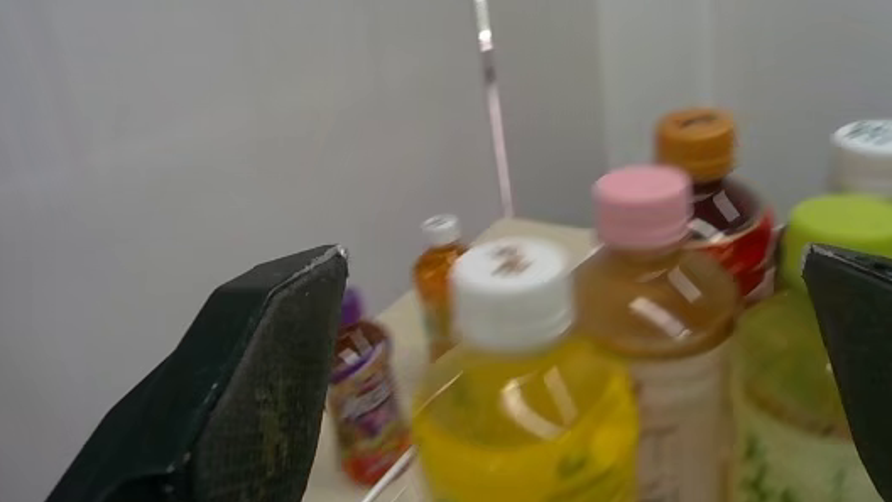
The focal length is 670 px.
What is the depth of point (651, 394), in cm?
21.3
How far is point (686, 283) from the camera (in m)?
0.223
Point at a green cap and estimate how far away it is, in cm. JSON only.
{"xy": [872, 225], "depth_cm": 19.3}
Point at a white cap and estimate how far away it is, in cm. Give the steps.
Location: (511, 281)
Endpoints: (456, 298), (572, 291)
Apparent size = √((572 - 456)² + (298 - 291)²) = 116 px
Physical size ≈ 3.1 cm
Distance = focal length × physical size / apparent size = 670 × 3.1 / 116 = 17.9 cm
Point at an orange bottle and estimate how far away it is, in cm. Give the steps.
Location: (433, 269)
Endpoints: (427, 346), (446, 216)
Apparent size = √((446 - 427)² + (346 - 216)²) = 131 px
Physical size ≈ 12.3 cm
Distance = focal length × physical size / apparent size = 670 × 12.3 / 131 = 62.9 cm
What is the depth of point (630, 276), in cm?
22.2
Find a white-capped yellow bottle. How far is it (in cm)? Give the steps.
Location: (526, 416)
Endpoints: (413, 424), (635, 421)
Apparent size = √((635 - 413)² + (424 - 421)²) = 222 px
Physical size ≈ 6.2 cm
Distance = focal length × physical size / apparent size = 670 × 6.2 / 222 = 18.7 cm
